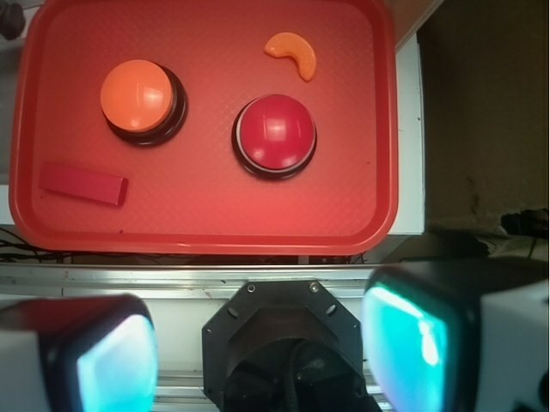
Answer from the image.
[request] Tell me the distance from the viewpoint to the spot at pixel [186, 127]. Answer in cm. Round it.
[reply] 29 cm
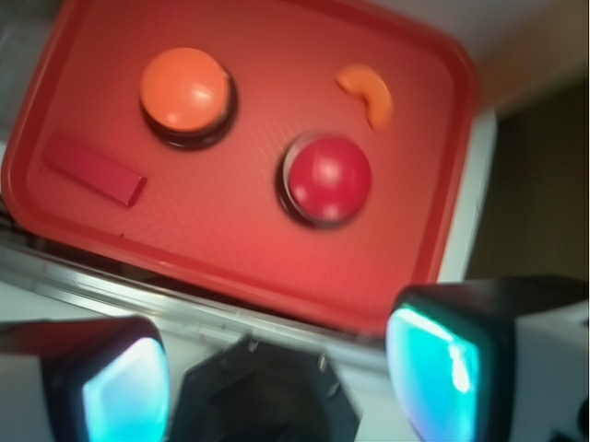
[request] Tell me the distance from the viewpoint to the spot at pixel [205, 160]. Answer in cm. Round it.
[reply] 27 cm
